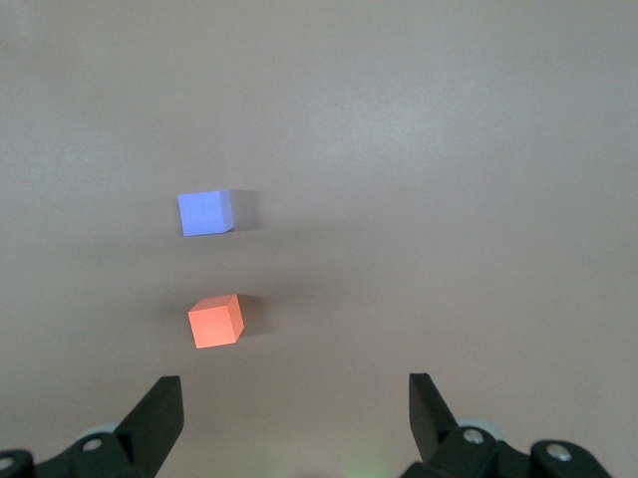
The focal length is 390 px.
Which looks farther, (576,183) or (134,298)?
(134,298)

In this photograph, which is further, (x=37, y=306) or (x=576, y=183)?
(x=37, y=306)

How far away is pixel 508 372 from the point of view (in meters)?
0.649

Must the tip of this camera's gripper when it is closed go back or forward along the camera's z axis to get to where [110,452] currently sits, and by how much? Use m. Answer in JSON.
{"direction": "back", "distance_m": 0.064}

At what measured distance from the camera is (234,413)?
2.217 feet

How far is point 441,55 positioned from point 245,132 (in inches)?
12.21

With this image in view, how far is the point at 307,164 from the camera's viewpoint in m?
0.593

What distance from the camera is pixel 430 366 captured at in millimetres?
651

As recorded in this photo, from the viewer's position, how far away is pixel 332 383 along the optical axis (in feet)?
2.168

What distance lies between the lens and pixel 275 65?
567mm

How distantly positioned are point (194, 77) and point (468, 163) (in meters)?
0.432

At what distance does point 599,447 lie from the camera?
0.671m

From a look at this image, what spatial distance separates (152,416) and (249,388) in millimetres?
584

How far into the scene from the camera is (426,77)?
566mm

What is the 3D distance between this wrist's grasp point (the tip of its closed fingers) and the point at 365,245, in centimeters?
46.1

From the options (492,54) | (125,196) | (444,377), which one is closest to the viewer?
(492,54)

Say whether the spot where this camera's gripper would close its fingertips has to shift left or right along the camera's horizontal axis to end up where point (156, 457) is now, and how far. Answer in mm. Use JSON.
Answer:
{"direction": "left", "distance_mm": 44}

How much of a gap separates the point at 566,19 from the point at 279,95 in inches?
16.77

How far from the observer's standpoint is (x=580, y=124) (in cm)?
57.2

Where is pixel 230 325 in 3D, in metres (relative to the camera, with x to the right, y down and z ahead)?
(-0.136, 0.127, 0.578)

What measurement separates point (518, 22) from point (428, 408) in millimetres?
616

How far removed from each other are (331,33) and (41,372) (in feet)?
2.430

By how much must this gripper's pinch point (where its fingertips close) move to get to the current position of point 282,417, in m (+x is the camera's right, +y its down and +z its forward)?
(-0.058, 0.252, 0.511)

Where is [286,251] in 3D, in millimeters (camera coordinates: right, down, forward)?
(-56, 17, 619)

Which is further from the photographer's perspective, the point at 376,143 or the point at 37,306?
the point at 37,306

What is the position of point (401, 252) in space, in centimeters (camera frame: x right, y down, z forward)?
(12.7, 1.9, 61.6)

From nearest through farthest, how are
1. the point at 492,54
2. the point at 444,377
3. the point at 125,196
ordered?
the point at 492,54, the point at 125,196, the point at 444,377
